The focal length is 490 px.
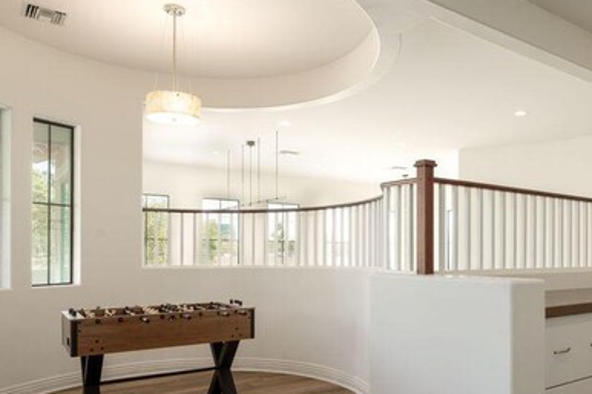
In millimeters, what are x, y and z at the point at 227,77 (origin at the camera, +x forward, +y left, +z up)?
(5618, 694, 1260)

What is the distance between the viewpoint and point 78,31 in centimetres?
450

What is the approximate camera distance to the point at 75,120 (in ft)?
16.0

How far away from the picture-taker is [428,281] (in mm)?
2687

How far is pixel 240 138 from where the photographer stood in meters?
7.80

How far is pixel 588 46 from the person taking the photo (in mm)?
3696

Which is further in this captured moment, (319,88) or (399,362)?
(319,88)

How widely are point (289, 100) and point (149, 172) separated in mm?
5960

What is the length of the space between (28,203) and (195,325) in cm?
201

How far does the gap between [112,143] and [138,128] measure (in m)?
0.32

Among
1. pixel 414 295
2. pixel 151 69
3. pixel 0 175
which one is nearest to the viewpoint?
pixel 414 295

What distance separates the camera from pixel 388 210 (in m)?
3.47

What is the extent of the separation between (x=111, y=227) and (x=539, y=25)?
13.3 ft

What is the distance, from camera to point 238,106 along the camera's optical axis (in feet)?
18.5

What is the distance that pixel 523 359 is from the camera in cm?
221

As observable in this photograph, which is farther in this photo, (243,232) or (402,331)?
(243,232)

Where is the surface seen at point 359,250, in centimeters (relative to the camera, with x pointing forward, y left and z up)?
(436, -58, -49)

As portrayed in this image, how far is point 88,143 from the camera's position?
4.92m

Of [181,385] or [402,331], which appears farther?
[181,385]

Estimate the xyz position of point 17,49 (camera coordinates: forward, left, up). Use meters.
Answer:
(4.59, 2.25, 1.18)

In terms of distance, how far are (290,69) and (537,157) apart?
4528 millimetres

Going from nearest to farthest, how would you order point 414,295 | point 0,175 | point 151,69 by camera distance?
point 414,295 < point 0,175 < point 151,69

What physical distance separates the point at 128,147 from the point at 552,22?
12.8 ft
